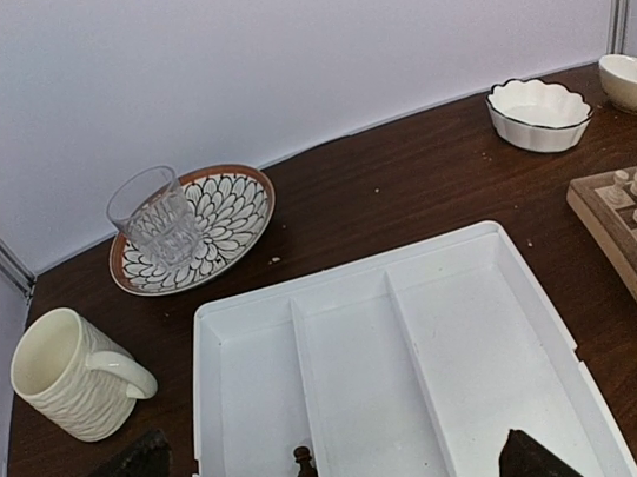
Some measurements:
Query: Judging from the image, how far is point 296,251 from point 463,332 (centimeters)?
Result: approx 18.8 centimeters
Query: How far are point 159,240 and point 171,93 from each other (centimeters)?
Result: roughly 20.3 centimeters
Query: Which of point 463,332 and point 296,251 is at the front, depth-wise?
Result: Point 463,332 is the nearer one.
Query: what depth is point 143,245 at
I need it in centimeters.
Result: 38.3 centimeters from the camera.
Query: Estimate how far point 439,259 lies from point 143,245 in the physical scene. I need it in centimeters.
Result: Close to 28.9 centimeters.
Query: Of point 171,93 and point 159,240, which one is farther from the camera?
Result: Point 171,93 is deeper.
